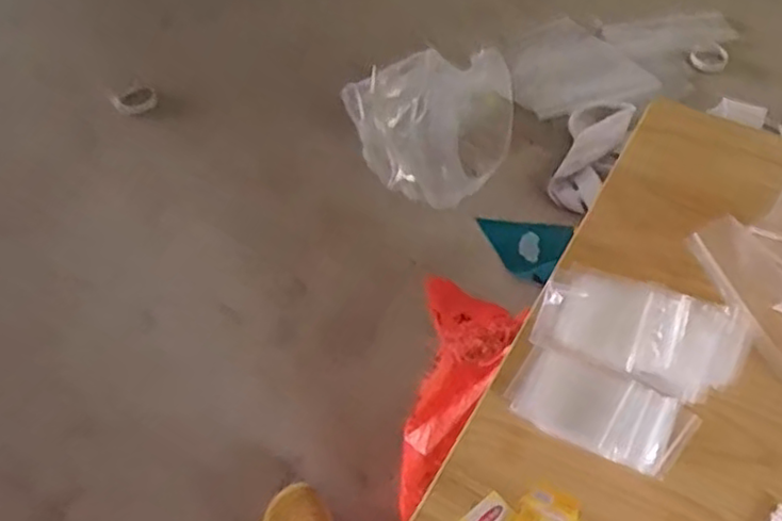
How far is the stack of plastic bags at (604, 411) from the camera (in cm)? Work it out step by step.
Endpoints: (514, 378), (682, 448)
Physical span: about 15.4 cm
Span in pixels = sqrt((682 - 514)^2 + (448 - 378)^2) = 182 px
Focal length: about 730 px
Depth = focal length * physical span / span in pixels = 730 * 15.4 / 182 = 61.8 cm
